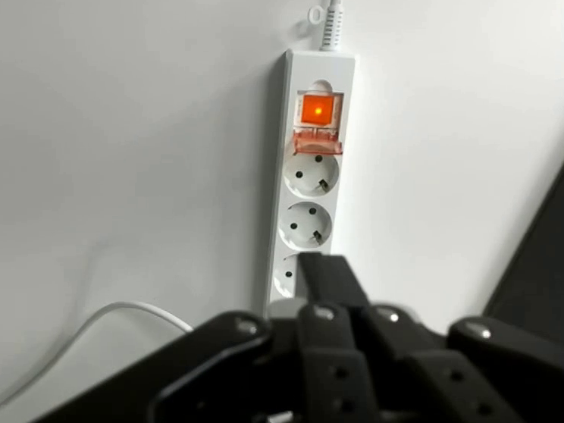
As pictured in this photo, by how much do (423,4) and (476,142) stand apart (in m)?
0.114

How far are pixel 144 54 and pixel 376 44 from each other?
0.173 metres

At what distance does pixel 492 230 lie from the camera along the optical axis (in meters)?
0.478

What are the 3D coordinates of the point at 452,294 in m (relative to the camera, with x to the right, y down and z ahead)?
(0.145, 0.072, 0.495)

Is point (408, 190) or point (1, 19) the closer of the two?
point (1, 19)

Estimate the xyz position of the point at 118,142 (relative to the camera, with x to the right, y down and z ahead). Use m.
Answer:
(-0.131, -0.055, 0.435)

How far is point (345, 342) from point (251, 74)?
33.8 cm

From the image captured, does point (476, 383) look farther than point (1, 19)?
No

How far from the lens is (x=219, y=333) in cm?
11.6

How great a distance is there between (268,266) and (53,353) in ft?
0.715

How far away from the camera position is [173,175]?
1.463 ft

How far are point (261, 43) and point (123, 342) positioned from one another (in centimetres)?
28.5

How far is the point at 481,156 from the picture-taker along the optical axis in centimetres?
45.8

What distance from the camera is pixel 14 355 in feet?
1.608

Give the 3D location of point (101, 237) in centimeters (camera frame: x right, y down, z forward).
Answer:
(-15.3, 2.2, 45.9)

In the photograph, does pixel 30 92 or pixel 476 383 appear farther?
pixel 30 92

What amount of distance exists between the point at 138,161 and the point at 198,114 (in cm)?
6.2

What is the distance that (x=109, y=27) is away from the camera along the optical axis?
0.407 meters

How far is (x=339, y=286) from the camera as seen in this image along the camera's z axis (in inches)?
5.76

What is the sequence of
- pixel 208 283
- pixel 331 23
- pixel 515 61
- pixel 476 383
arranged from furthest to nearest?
1. pixel 208 283
2. pixel 515 61
3. pixel 331 23
4. pixel 476 383

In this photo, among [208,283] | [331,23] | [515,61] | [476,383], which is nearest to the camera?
[476,383]

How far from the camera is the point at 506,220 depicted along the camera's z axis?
476 millimetres

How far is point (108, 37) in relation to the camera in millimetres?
409
